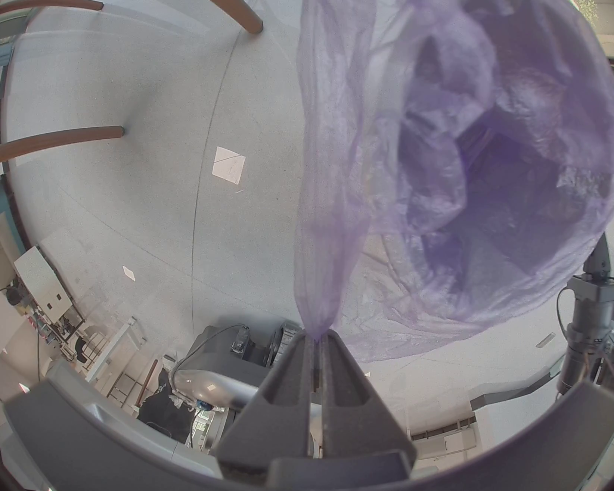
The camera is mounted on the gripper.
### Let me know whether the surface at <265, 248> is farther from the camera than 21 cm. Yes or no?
yes

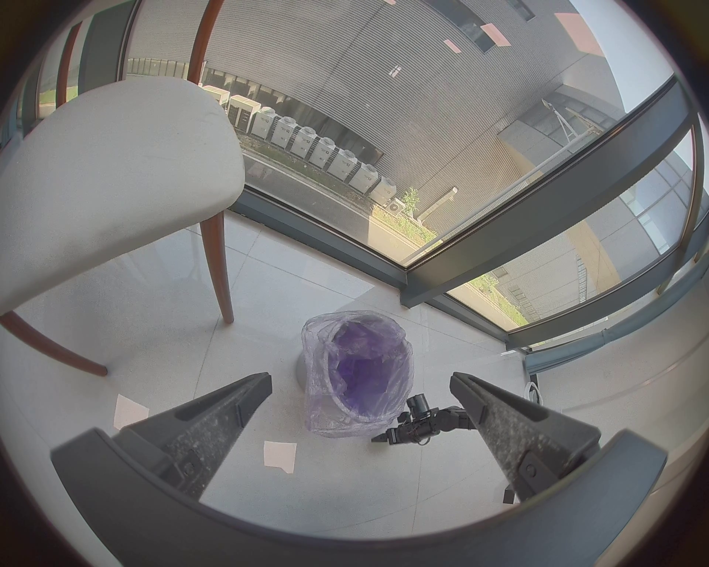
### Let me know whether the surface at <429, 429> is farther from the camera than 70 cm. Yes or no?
no

